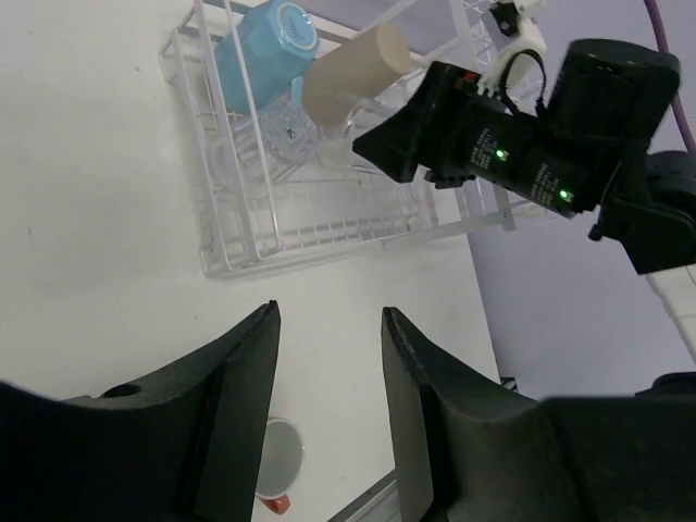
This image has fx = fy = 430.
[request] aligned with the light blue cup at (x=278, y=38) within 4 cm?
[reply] no
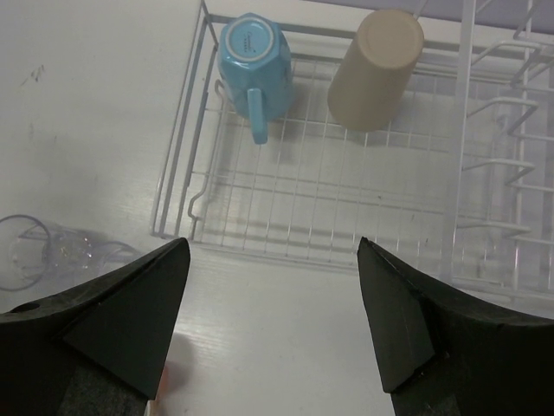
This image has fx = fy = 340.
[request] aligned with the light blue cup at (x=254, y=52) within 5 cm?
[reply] yes
